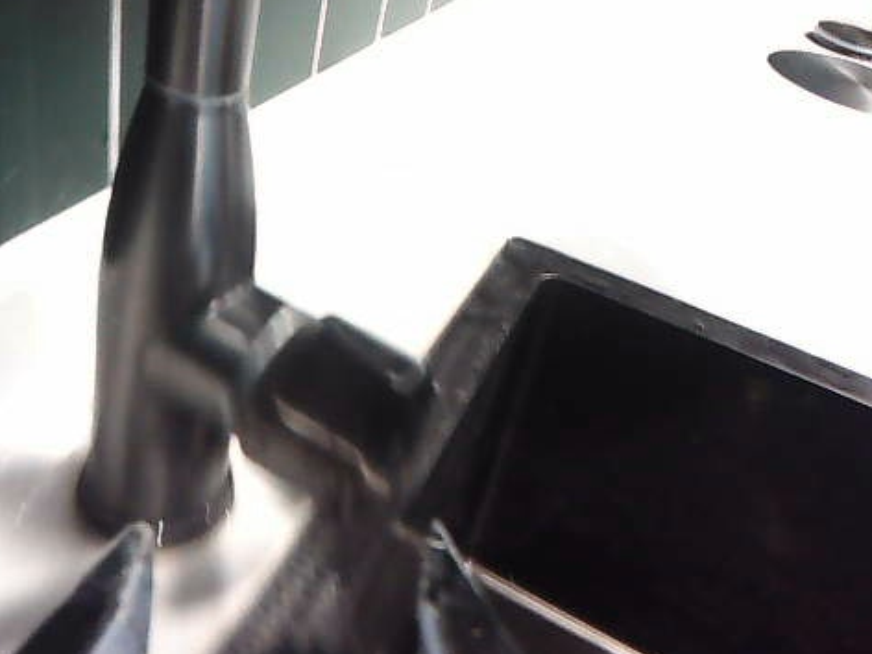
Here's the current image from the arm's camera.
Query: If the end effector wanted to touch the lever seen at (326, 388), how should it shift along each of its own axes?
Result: left: 0.1 inches / down: 2.1 inches / forward: 3.6 inches
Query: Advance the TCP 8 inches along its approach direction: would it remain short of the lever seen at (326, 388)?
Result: no
